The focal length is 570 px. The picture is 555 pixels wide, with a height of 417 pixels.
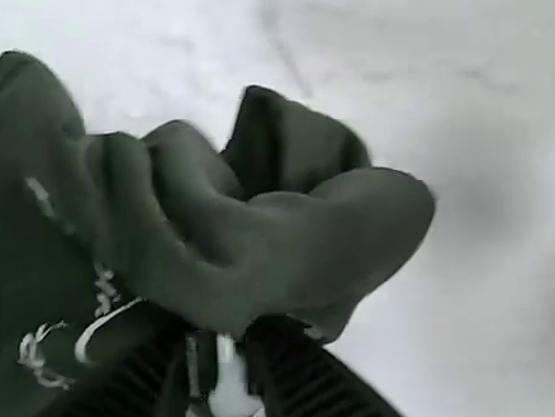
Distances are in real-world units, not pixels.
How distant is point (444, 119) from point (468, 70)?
2.1cm

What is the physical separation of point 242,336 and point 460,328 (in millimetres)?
161

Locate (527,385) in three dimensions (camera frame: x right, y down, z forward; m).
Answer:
(0.113, 0.080, 0.263)

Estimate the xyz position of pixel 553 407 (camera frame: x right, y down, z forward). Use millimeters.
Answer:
(125, 90, 264)

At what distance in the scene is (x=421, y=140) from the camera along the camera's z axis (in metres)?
0.249

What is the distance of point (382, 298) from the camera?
0.260 m

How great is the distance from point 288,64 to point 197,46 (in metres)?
0.039

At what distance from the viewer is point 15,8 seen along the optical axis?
0.807 ft

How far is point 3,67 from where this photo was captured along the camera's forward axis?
246 millimetres

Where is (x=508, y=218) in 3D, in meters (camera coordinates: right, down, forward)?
(0.099, 0.005, 0.253)

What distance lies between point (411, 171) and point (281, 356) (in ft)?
0.510

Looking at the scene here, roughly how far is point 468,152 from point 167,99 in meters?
0.130

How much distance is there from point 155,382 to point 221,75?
0.552 feet

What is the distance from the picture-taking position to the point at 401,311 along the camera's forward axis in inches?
10.26

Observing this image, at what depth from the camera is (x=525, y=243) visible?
0.254 m

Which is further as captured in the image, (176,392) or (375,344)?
(375,344)

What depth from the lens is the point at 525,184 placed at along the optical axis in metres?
0.251

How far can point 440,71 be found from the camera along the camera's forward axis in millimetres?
245

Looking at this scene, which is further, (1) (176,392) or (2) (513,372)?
(2) (513,372)

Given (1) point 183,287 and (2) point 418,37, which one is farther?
(2) point 418,37

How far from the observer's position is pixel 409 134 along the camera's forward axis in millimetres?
249
